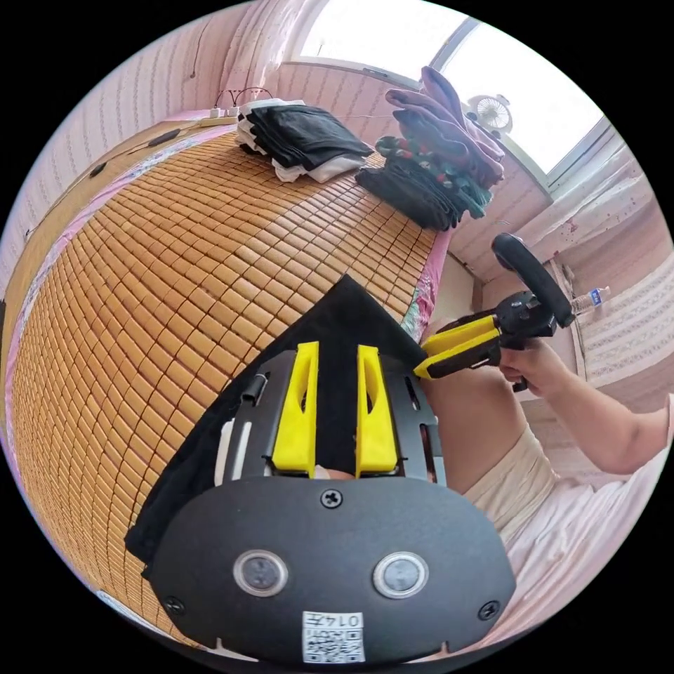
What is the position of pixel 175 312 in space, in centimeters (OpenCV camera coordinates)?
(-22.5, -4.4, 21.7)

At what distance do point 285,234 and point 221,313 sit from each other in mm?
159

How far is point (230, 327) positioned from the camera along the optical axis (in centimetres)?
23.4

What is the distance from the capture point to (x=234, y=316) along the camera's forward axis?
0.778ft

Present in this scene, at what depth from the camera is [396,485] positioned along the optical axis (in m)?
0.048

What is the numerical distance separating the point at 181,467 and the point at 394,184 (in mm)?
659

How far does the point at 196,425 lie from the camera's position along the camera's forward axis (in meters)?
0.193

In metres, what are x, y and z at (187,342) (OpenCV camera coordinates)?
(-0.197, -0.003, 0.215)

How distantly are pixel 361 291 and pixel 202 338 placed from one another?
23.0 cm

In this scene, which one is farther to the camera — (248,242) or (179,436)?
(248,242)

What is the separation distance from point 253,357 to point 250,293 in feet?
0.287

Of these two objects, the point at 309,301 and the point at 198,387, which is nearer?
the point at 198,387

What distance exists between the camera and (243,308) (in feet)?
0.796

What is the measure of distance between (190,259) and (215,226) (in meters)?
0.071

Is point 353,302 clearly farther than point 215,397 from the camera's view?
Yes

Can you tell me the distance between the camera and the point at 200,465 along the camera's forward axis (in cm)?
17.7

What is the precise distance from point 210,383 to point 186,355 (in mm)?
52

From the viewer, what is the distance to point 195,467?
0.174 m

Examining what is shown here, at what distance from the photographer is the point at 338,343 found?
0.853 ft

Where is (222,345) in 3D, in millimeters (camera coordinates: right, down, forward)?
(-147, 0, 227)

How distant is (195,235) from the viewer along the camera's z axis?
0.243 metres
